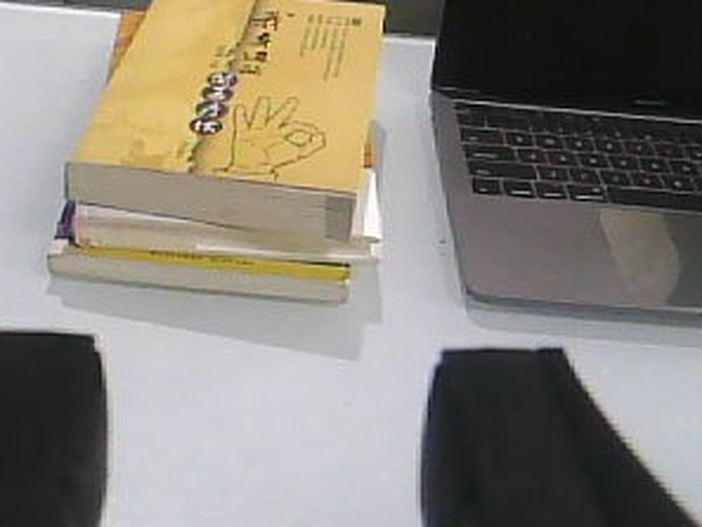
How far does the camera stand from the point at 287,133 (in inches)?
23.37

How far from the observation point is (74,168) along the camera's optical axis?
56.1 cm

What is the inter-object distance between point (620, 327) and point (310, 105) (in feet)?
0.65

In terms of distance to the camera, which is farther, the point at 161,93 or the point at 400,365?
the point at 161,93

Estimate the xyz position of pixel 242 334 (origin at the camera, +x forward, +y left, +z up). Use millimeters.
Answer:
(571, 53, -35)

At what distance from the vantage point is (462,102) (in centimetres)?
75.4

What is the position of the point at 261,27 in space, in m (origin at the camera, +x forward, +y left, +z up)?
(0.686, 0.054, 0.142)

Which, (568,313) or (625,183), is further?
(625,183)

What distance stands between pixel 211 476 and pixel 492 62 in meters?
0.37

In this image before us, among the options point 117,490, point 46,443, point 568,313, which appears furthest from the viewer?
point 568,313

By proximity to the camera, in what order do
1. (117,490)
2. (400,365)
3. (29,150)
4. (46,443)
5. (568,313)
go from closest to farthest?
(46,443) < (117,490) < (400,365) < (568,313) < (29,150)

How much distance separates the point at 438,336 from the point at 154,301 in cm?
14.3

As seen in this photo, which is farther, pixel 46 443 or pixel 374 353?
pixel 374 353

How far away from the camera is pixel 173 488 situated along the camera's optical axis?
0.49 meters

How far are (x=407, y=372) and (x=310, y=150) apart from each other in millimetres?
120

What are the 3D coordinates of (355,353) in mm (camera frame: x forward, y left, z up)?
(571, -2, -43)

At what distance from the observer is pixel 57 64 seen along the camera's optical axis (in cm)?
74.5

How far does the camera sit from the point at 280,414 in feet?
1.75

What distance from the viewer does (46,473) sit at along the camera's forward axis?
0.307 ft

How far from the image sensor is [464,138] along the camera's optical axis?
0.72 meters

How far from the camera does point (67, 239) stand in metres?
0.58

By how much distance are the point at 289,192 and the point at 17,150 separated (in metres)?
0.20

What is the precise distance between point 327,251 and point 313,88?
101 mm
